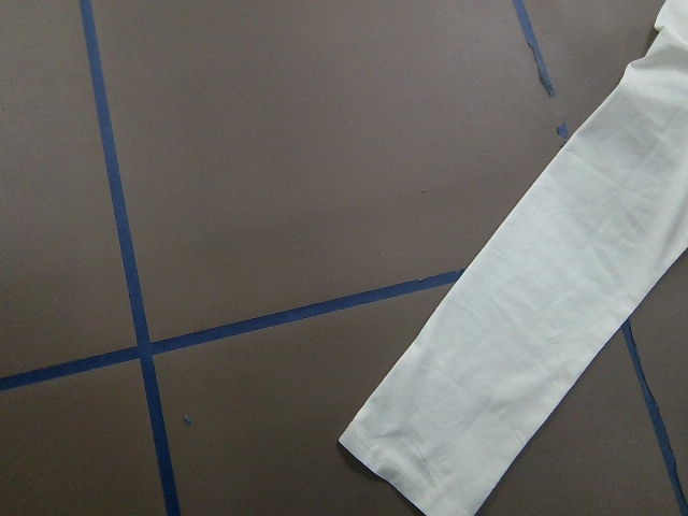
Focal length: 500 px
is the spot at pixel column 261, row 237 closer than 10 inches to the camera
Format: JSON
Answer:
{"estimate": false}
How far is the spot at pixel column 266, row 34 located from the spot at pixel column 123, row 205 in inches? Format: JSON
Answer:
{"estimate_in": 8.0}
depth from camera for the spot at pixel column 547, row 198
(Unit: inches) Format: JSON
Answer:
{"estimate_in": 17.8}
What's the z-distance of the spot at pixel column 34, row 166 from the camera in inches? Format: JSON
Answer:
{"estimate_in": 16.6}
